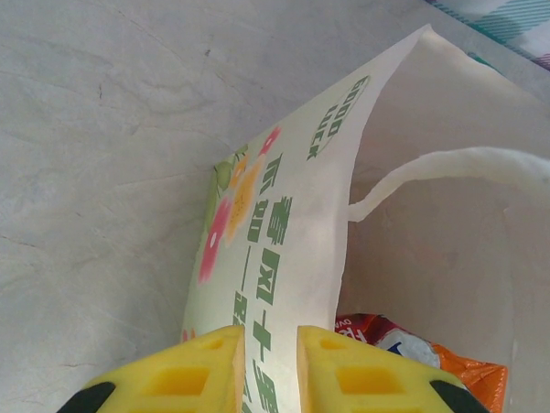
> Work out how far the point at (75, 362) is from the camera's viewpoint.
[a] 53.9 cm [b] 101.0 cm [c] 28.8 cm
[c] 28.8 cm
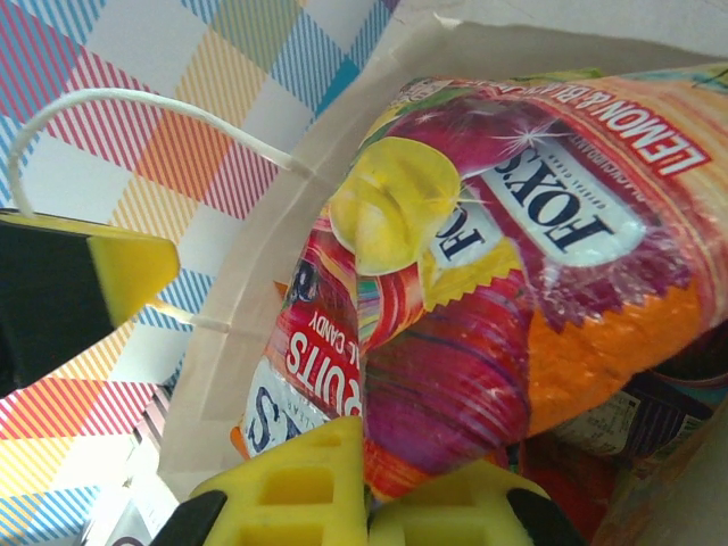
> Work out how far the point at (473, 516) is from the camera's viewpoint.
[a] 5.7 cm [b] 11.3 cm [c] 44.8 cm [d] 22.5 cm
[a] 5.7 cm
